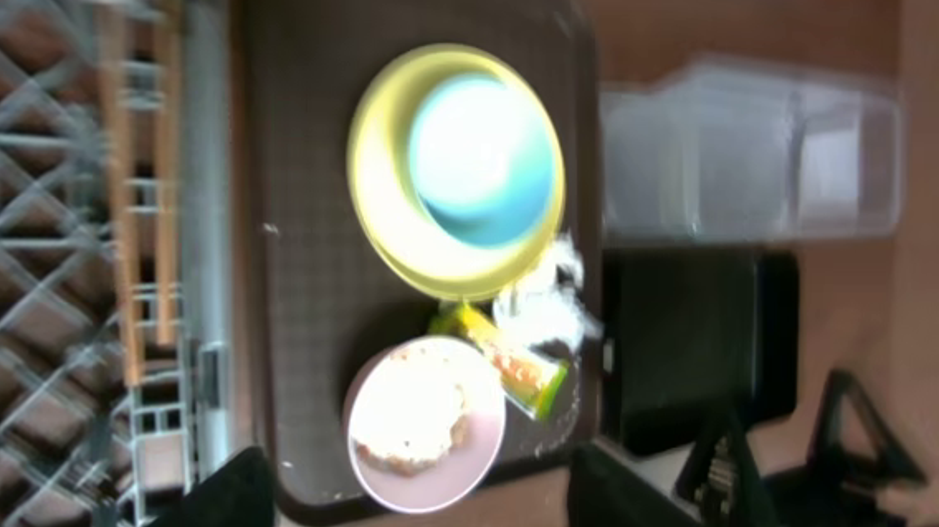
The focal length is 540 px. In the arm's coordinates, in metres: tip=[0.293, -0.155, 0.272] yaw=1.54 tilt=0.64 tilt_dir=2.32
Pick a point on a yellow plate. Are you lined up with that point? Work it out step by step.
Yellow plate: pixel (455, 271)
Spot straight below the gripper: (232, 344)
Offset right in the image ≈ 0.178 m
Offset up in the image ≈ 0.035 m
Image right, in the arm's axes = (cos(yaw), sin(yaw)) = (cos(1.54), sin(1.54)) = (0.031, 1.000)
Image up, in the arm's axes = (-sin(yaw), cos(yaw)) = (-1.000, 0.031)
Move = offset right × image right + offset up × image up = 0.178 × (0.031, 1.000) + 0.035 × (-1.000, 0.031) = (-0.029, 0.179) m
New position = tip + move = (0.293, -0.155) + (-0.029, 0.179) = (0.264, 0.024) m
Length of the move = √((-0.029)² + 0.179²) = 0.181 m
Lined up (within 0.02 m)? 0.181 ≥ 0.02, so no
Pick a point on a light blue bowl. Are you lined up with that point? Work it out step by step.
Light blue bowl: pixel (481, 151)
Spot straight below the gripper: (232, 344)
Offset right in the image ≈ 0.200 m
Offset up in the image ≈ 0.130 m
Image right, in the arm's axes = (cos(yaw), sin(yaw)) = (cos(1.54), sin(1.54)) = (0.031, 1.000)
Image up, in the arm's axes = (-sin(yaw), cos(yaw)) = (-1.000, 0.031)
Move = offset right × image right + offset up × image up = 0.200 × (0.031, 1.000) + 0.130 × (-1.000, 0.031) = (-0.124, 0.204) m
New position = tip + move = (0.293, -0.155) + (-0.124, 0.204) = (0.169, 0.049) m
Length of the move = √((-0.124)² + 0.204²) = 0.239 m
Lined up (within 0.02 m)? 0.239 ≥ 0.02, so no
